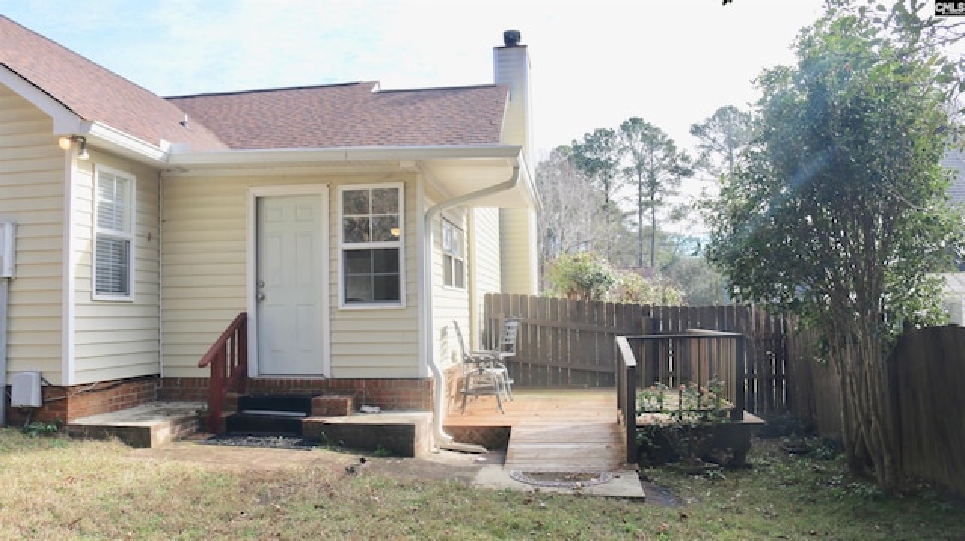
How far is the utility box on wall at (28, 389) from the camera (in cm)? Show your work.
Endpoints: (26, 371), (26, 407)
Real size ≈ 31.5 cm
Size in the image = 407 - 371 = 36 px
Focal length ≈ 720 px
Depth = focal length * real size / size in the image = 720 * 31.5 / 36 = 630.0 cm
